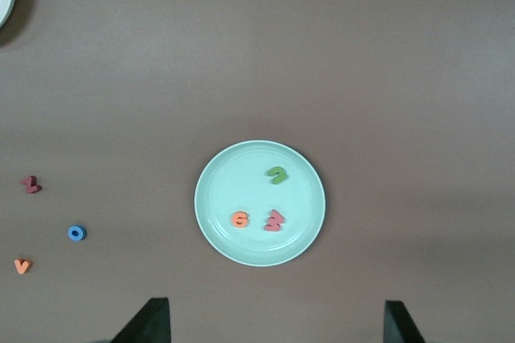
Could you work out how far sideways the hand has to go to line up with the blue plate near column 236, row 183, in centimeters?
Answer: left by 9.1
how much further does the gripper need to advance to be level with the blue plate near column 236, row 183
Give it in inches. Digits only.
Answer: 16.1
